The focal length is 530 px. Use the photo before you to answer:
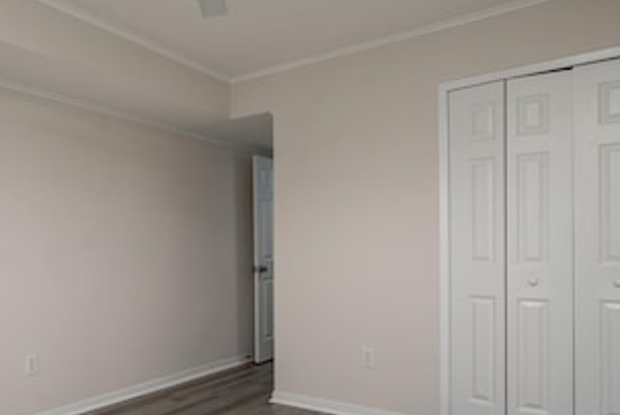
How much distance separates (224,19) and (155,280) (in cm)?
217

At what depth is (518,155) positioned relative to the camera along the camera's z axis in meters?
3.44

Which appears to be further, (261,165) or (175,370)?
(261,165)

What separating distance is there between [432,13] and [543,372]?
7.17ft

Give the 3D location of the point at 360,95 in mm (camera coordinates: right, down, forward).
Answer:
(286, -756, 3882)

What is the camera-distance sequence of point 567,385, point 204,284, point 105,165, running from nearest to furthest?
point 567,385
point 105,165
point 204,284

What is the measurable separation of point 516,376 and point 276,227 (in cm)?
185

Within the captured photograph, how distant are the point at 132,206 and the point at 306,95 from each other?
1.60 metres

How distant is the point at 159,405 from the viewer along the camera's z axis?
3701 millimetres

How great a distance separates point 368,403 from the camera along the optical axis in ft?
12.1

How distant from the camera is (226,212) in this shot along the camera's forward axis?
5.24 meters

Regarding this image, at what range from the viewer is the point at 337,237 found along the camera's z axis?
389 centimetres

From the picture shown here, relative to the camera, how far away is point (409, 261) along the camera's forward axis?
11.9 feet

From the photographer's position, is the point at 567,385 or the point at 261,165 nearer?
the point at 567,385

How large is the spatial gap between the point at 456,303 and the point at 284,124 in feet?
5.80

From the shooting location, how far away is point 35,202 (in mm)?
3249

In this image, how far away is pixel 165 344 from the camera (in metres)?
4.31

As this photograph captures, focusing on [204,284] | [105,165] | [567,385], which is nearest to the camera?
[567,385]

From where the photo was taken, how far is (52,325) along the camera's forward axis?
3.30 metres

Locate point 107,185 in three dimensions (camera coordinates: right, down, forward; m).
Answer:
(-1.58, -0.17, 3.85)

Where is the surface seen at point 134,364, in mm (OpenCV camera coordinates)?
(-1432, 1276, 3961)

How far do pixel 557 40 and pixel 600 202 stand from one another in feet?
3.05
